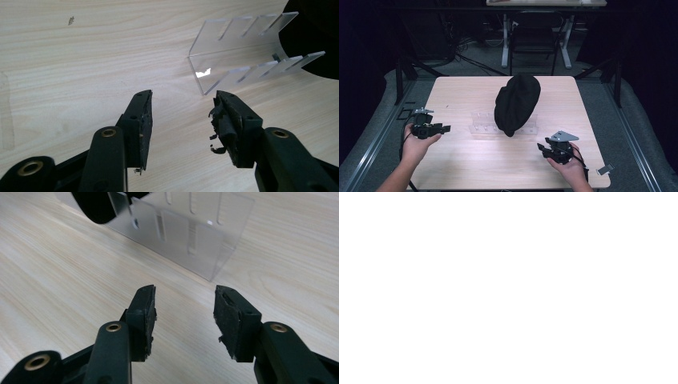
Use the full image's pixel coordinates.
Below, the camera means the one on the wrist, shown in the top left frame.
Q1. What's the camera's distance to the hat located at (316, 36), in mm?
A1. 218 mm.

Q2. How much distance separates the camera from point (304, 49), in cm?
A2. 23.7 cm.

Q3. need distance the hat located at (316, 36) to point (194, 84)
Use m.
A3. 0.164 m.

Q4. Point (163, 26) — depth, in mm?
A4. 267 mm.

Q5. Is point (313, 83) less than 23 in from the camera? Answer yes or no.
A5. Yes.

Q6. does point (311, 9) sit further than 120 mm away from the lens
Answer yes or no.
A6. Yes.

